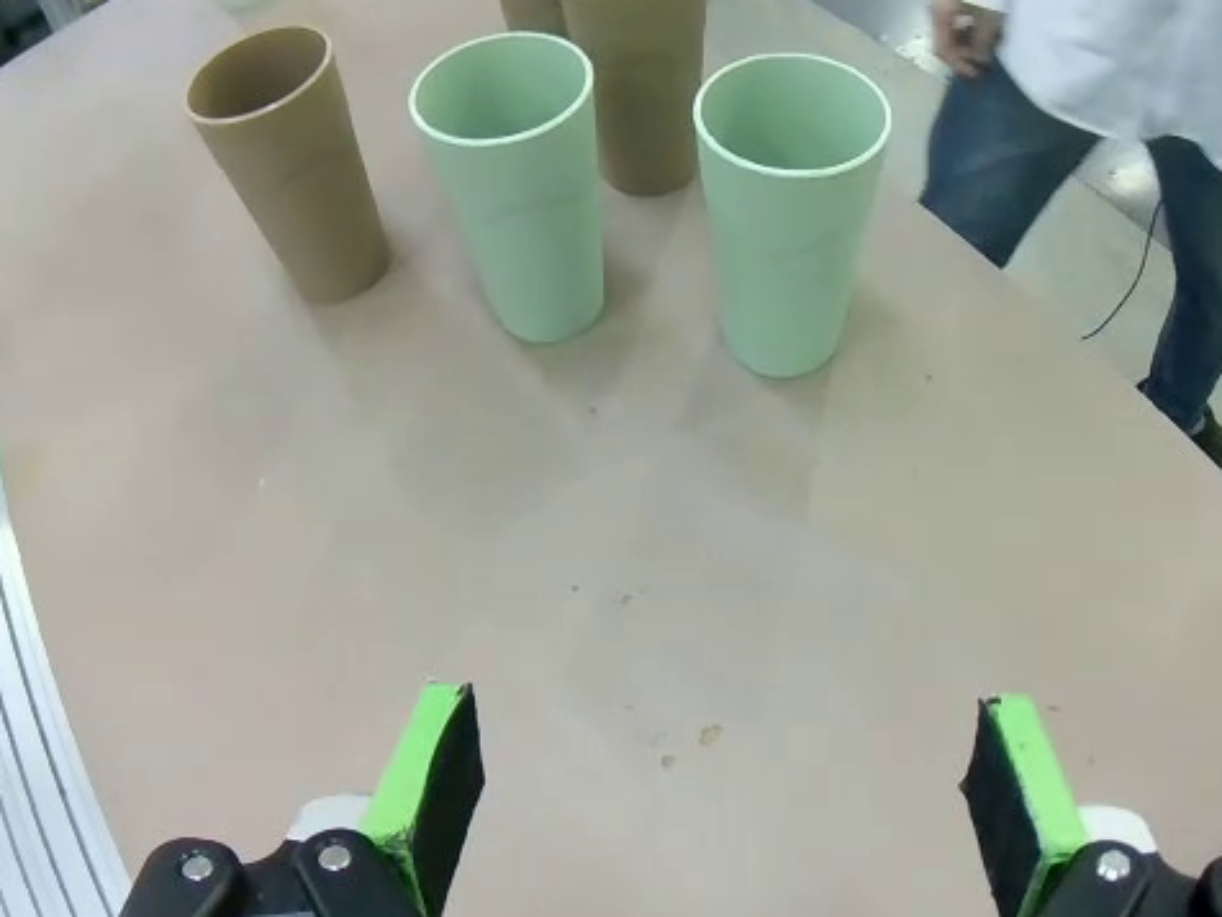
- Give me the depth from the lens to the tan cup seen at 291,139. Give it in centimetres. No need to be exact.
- I'd say 44 centimetres.
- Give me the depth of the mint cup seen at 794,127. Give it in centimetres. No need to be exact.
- I'd say 44 centimetres.
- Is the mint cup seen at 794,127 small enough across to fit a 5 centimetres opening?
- No
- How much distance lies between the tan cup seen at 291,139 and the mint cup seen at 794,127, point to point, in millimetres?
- The distance is about 259 millimetres.
